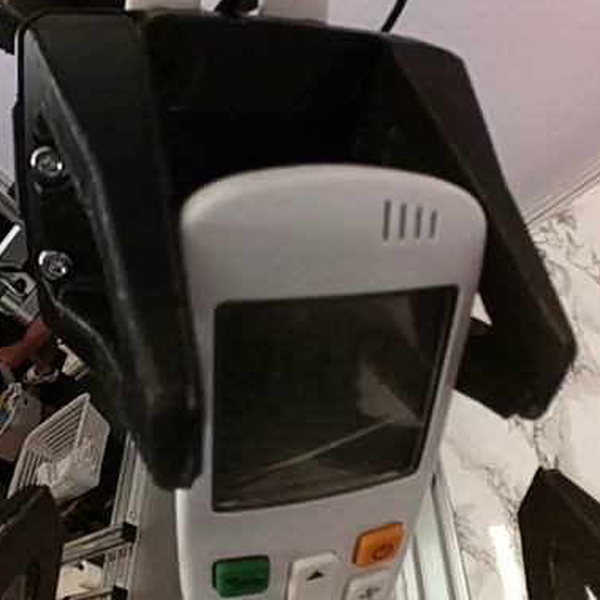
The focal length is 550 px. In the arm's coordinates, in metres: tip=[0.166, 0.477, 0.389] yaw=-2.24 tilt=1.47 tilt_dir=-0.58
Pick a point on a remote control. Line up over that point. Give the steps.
Remote control: pixel (325, 388)
Where the gripper would land: below the picture
Offset right in the picture ≈ 0.026 m
Offset up in the picture ≈ 0.000 m
Picture right, in the arm's axes = (cos(yaw), sin(yaw)) = (cos(-2.24), sin(-2.24)) = (-0.620, -0.784)
Picture up, in the arm's axes = (-sin(yaw), cos(yaw)) = (0.784, -0.620)
Move = offset right × picture right + offset up × picture up = 0.026 × (-0.620, -0.784) + 0.000 × (0.784, -0.620) = (-0.016, -0.020) m
New position = tip + move = (0.166, 0.477) + (-0.016, -0.020) = (0.150, 0.457) m
Length of the move = √((-0.016)² + (-0.020)²) = 0.026 m
Lined up already (within 0.02 m)? 0.026 ≥ 0.02, so no
